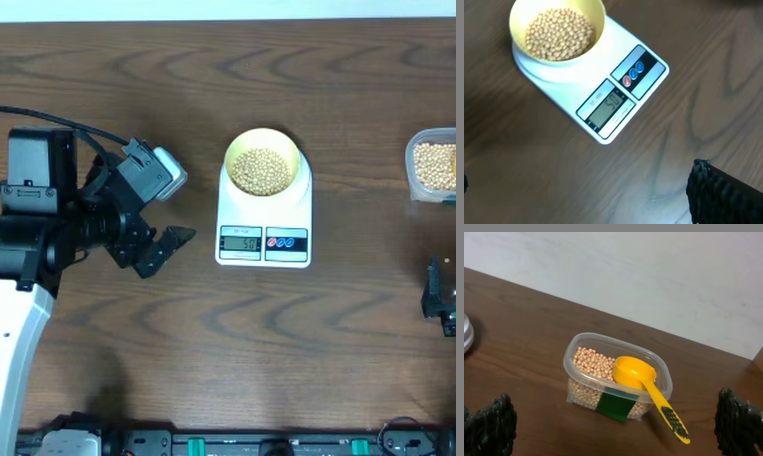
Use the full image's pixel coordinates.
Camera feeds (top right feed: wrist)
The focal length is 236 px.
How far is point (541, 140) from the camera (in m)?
0.323
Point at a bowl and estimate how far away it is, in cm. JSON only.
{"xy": [556, 23], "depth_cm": 32.7}
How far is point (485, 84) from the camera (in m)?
0.349
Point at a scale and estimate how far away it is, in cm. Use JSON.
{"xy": [624, 93], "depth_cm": 32.6}
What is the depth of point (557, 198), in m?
0.300
